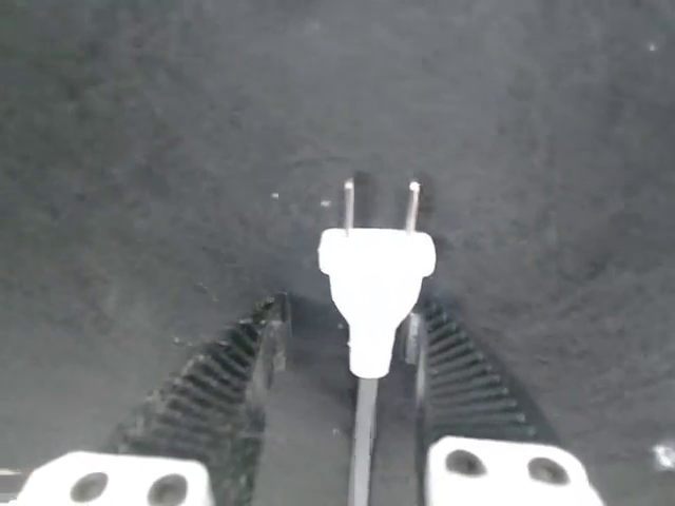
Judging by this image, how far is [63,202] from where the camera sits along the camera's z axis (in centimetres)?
10.7

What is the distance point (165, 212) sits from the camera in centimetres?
10.7

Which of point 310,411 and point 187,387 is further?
point 310,411

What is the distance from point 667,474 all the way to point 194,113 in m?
0.16

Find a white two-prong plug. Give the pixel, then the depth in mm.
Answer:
(375, 278), 100 mm

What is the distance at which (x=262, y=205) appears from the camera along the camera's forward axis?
0.11m

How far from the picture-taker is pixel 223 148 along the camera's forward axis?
0.10 metres

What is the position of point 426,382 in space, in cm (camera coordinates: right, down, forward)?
(1.8, 2.6, 9.3)

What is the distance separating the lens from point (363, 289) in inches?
3.98

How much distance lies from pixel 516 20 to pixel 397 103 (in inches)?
1.01

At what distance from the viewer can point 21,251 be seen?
4.45 inches

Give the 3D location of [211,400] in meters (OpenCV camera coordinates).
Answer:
(-0.022, 0.029, 0.089)

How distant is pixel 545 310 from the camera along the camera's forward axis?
11.6 cm

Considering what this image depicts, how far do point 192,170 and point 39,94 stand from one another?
3.3cm

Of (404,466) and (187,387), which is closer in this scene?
(187,387)

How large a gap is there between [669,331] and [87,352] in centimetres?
14.7

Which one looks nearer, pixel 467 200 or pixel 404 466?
pixel 467 200

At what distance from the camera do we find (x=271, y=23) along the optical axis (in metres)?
0.09
